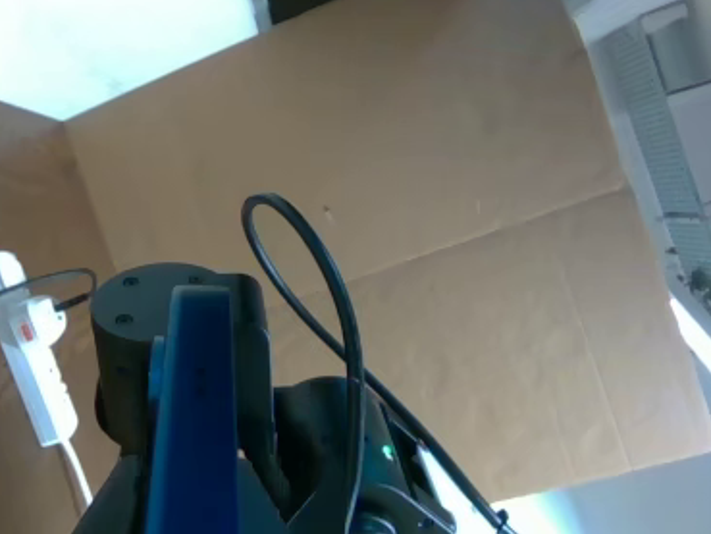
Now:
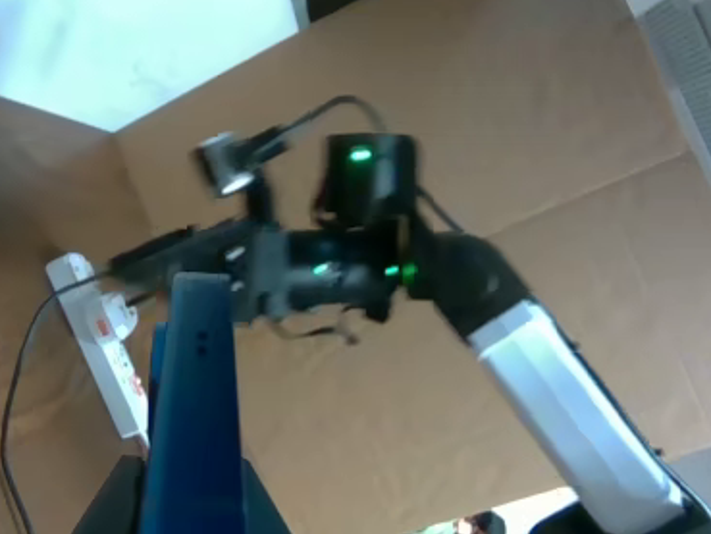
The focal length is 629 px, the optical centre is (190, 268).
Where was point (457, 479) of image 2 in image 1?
hidden
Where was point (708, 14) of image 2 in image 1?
[659, 44]
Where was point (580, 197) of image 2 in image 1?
[522, 223]
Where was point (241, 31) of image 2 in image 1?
[198, 29]
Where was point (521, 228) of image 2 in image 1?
[463, 249]
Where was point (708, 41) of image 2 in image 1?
[657, 70]
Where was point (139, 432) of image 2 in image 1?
[60, 441]
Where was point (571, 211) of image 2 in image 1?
[512, 235]
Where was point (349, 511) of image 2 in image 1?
hidden
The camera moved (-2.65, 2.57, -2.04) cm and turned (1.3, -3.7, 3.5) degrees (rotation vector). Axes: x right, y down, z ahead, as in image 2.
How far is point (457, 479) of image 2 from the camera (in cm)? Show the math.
Same point in image 1: hidden, so can't triangulate
Depth ≈ 101.3 cm
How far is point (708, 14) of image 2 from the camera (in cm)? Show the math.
Same point in image 1: (659, 44)
Lens distortion: small
Without the rotation = (659, 44) rotated by (-1.3, 3.7, -3.5) degrees = (706, 18)
Shift in y = 18 − 14 = 4 px, too small to triangulate
Depth ≈ 289.6 cm
